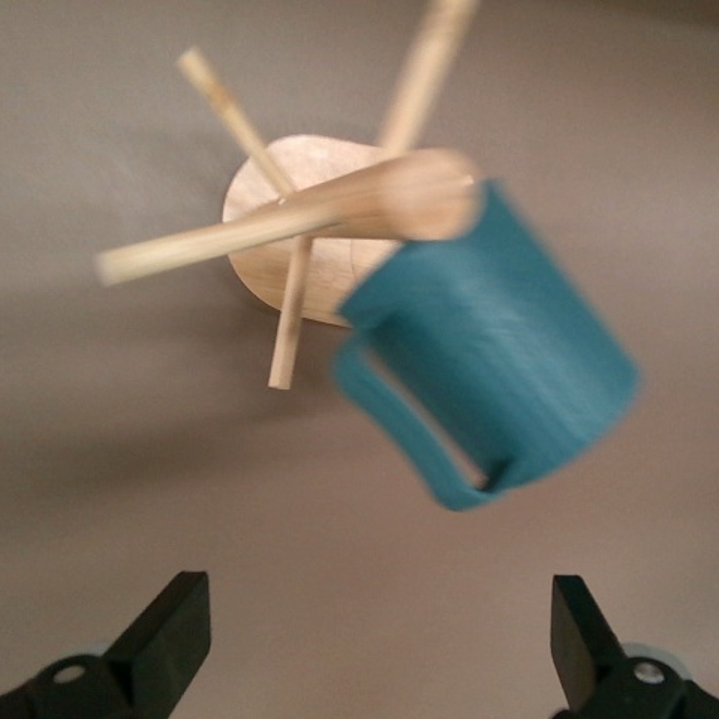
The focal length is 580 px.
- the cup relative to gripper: right by 1.2 inches, then up by 2.5 inches, then forward by 1.4 inches
